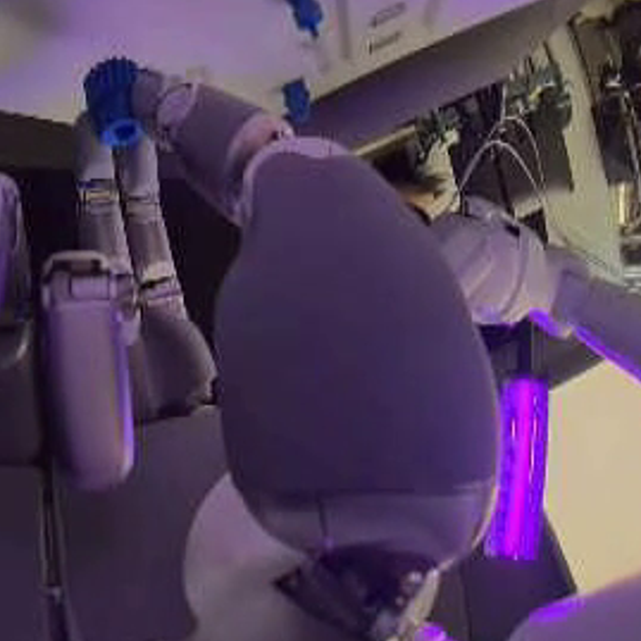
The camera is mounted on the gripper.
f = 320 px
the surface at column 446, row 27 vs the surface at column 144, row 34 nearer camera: The surface at column 144, row 34.
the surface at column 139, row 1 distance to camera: 3.2 inches.
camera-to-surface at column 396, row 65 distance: 11.1 inches.
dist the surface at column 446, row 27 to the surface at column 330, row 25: 5.2 inches.
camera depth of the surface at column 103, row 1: 2.8 inches.
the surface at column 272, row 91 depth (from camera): 9.0 inches.
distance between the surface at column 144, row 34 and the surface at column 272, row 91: 5.6 inches.
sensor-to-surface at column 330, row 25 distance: 6.4 inches.
